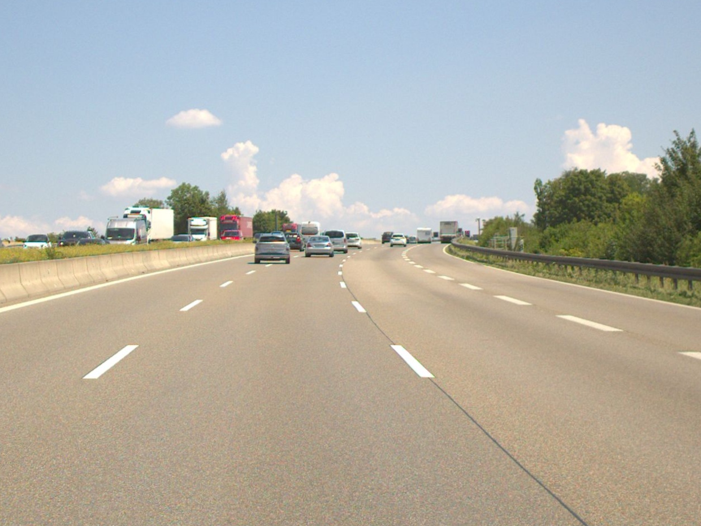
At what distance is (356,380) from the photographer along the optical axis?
20.1m

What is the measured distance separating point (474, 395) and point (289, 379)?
2.43m

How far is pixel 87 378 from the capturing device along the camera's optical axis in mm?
20080

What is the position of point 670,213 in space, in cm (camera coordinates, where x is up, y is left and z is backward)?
(181, -1179, -7178)

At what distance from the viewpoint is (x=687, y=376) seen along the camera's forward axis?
20989 mm

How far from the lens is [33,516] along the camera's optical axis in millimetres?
10326

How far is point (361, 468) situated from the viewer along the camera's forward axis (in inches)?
491

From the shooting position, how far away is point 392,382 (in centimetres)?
1981

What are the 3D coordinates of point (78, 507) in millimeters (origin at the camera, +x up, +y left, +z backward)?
(-1346, 1510, -10713)

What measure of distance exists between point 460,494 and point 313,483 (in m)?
1.02

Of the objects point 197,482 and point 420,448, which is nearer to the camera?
point 197,482

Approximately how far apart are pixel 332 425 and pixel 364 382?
175 inches

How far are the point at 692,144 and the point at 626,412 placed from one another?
57.3 metres

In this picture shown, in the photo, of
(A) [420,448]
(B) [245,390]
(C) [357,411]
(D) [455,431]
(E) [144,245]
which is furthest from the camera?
(E) [144,245]

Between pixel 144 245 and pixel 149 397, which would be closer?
pixel 149 397

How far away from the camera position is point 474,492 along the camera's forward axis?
11.6 metres

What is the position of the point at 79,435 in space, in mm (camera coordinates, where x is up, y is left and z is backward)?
(-1281, 2026, -14420)

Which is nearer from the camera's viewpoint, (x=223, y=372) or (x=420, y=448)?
(x=420, y=448)

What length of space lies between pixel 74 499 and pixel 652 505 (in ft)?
10.8

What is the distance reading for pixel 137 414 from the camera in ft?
53.2

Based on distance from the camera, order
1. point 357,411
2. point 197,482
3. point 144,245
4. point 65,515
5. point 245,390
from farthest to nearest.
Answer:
point 144,245 → point 245,390 → point 357,411 → point 197,482 → point 65,515

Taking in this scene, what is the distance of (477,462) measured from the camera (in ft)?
42.5

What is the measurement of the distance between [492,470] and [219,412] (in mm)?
4356
